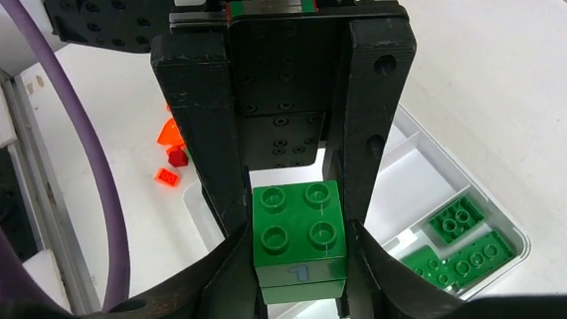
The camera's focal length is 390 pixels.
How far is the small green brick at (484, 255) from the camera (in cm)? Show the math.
True size ≈ 6.3 cm
Endpoints: (452, 275), (506, 243)
Size in pixels = sqrt((506 - 452)^2 + (275 - 243)^2) = 63 px
Distance = focal length * true size / size in pixels = 390 * 6.3 / 63 = 39.0 cm
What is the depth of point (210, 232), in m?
0.46
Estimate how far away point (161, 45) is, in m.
0.12
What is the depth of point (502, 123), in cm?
45.5
